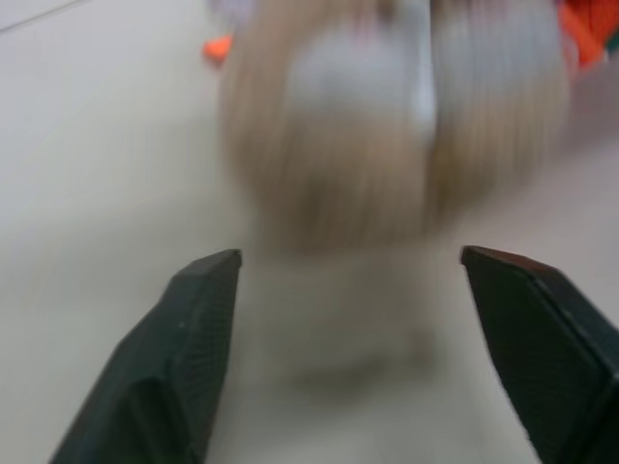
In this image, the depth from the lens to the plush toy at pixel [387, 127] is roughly 8 centimeters.
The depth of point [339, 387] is 10 centimeters.
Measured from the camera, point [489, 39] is 8 centimeters away.
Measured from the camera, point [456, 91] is 8 centimeters away.
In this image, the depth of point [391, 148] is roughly 8 centimeters.
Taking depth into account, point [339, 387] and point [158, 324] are 5 centimeters apart.
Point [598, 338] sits 6 centimeters from the camera.
